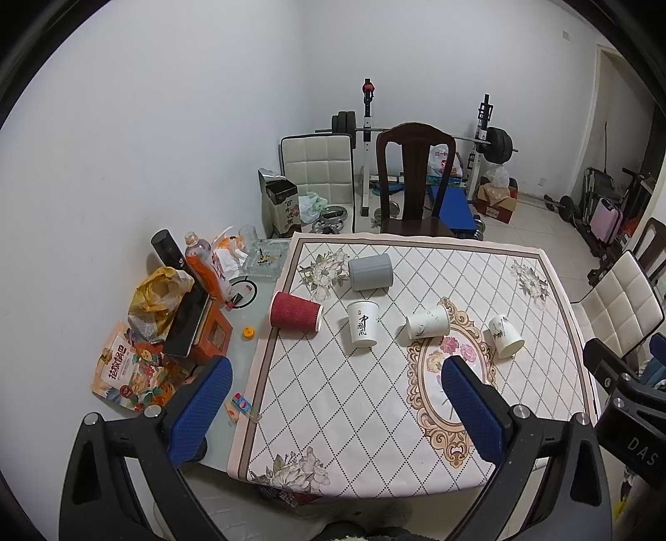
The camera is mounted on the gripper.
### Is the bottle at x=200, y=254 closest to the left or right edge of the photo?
left

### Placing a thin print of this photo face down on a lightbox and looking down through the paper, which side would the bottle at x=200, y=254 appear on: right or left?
right

